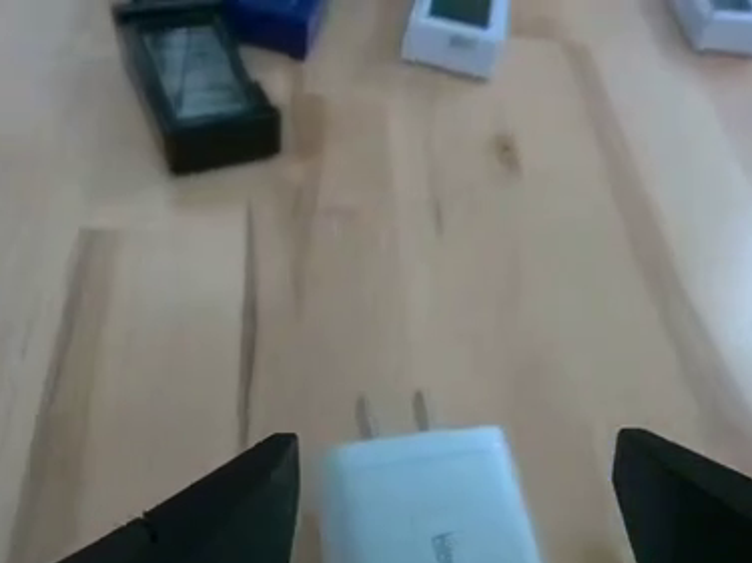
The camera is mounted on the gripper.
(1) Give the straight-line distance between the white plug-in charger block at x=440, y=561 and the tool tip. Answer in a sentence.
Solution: The straight-line distance between the gripper tips and the white plug-in charger block at x=440, y=561 is 19 millimeters.
